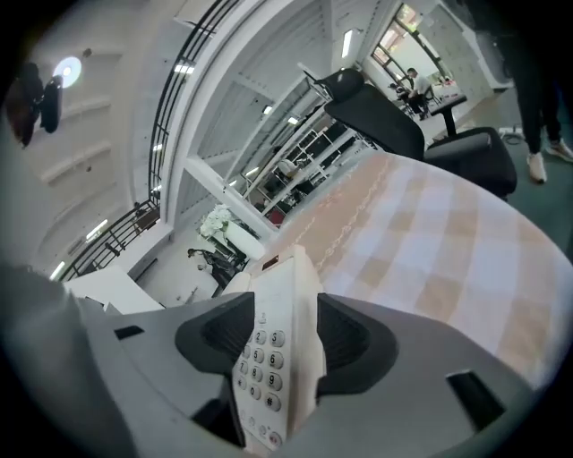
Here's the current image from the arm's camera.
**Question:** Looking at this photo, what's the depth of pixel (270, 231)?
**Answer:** Roughly 234.8cm.

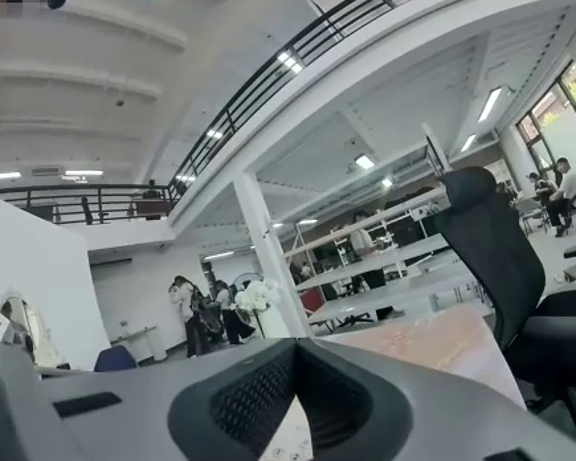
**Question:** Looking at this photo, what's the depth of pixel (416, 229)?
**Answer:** Roughly 208.5cm.

